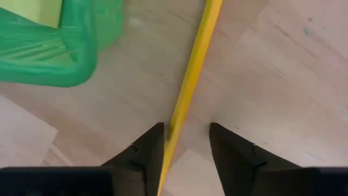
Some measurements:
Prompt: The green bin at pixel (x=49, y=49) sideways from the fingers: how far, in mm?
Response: left 81 mm

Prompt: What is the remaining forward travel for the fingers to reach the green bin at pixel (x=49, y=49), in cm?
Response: ~0.9 cm

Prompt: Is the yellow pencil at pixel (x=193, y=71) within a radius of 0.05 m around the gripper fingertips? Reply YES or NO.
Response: YES

